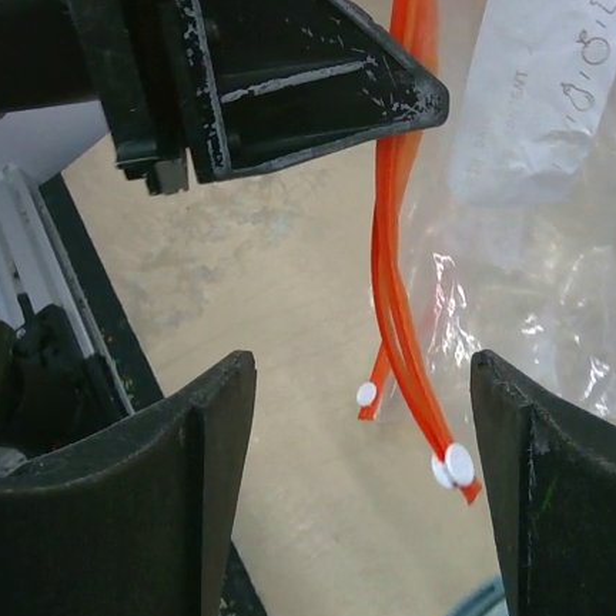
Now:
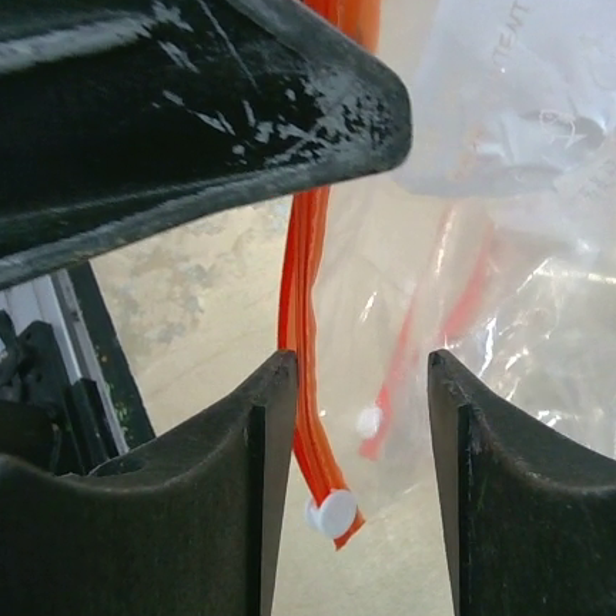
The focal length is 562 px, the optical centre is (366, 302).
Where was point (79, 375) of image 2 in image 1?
[92, 351]
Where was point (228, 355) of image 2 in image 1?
[231, 337]
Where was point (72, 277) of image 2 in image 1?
[80, 269]
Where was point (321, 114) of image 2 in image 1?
moved
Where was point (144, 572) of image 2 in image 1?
on the gripper
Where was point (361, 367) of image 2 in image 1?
[340, 347]
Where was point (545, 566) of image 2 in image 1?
on the gripper
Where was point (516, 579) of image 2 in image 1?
on the gripper
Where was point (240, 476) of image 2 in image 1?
on the gripper
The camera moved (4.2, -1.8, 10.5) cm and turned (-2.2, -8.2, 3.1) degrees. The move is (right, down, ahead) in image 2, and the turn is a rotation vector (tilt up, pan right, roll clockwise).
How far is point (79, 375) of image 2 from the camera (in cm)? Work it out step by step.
In image 1: (92, 351)
Lens distortion: small
Without the rotation = (92, 351) rotated by (2.2, 8.2, -3.1) degrees = (189, 339)
Disparity in x = 189 - 79 = 110 px
Pixels from centre = 189 - 366 = -177 px
Depth = (focal length * move right - pixels from centre * move ahead) / disparity = (562 * 4.2 - (-177) * 10.5) / 110 = (2360.4 - (-1858.5)) / 110 = 4218.9 / 110 = 38.4 cm
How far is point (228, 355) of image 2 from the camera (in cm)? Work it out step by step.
In image 1: (231, 337)
Lens distortion: small
Without the rotation = (231, 337) rotated by (2.2, 8.2, -3.1) degrees = (315, 320)
Disparity in x = 315 - 228 = 87 px
Pixels from centre = 315 - 366 = -51 px
Depth = (focal length * move right - pixels from centre * move ahead) / disparity = (562 * 4.2 - (-51) * 10.5) / 87 = (2360.4 - (-535.5)) / 87 = 2895.9 / 87 = 33.3 cm
